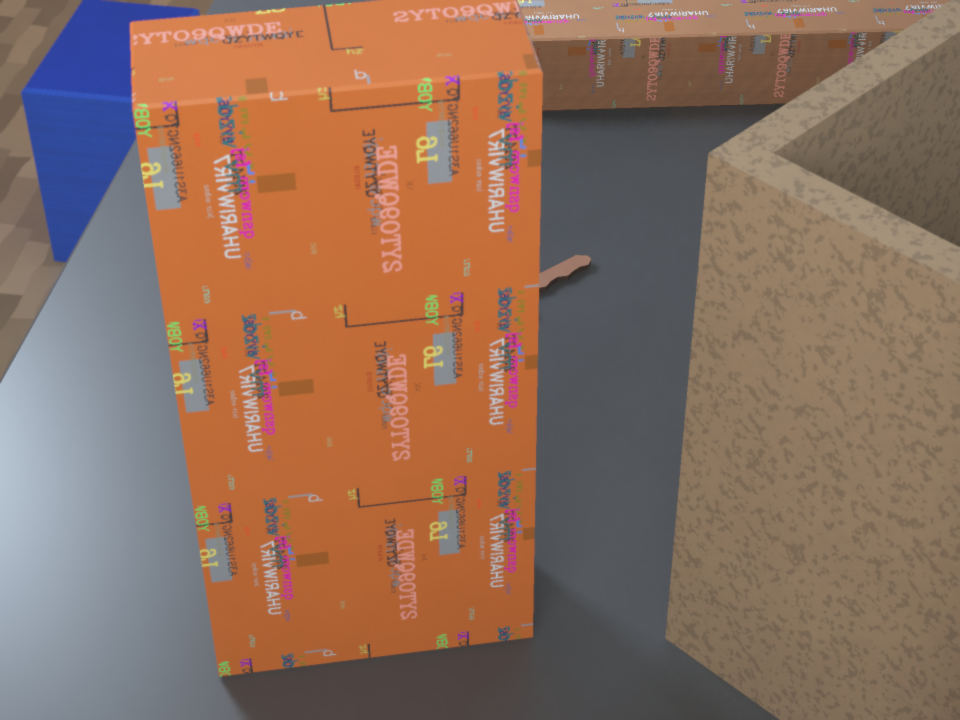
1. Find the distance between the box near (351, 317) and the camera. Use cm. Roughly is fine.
~45 cm
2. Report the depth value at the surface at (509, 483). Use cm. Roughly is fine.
~50 cm
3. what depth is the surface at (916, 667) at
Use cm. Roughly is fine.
~46 cm
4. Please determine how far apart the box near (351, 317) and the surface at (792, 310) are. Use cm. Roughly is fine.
~11 cm
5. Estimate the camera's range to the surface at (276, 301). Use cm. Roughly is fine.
~45 cm
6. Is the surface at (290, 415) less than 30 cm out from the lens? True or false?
false
